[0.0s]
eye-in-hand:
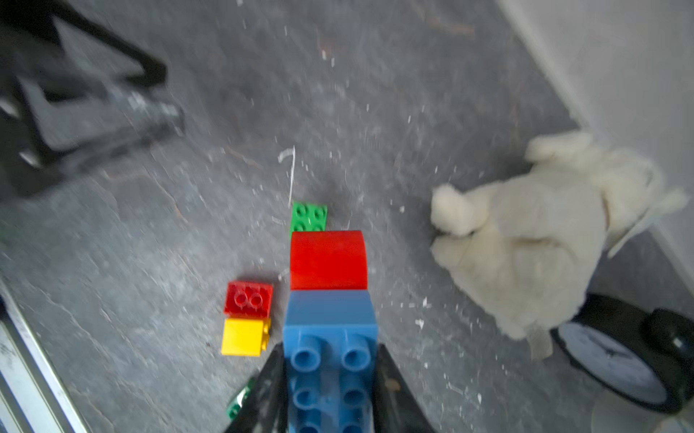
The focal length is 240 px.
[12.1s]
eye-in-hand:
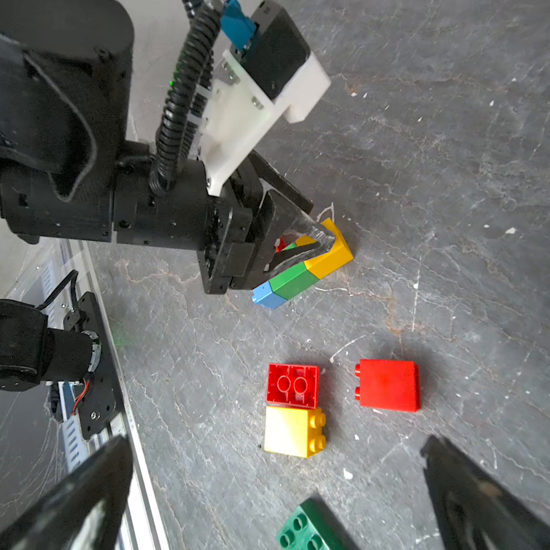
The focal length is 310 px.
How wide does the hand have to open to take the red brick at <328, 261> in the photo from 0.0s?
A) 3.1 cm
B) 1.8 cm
A
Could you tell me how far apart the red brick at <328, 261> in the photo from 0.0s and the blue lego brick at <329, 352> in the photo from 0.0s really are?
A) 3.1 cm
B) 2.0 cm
A
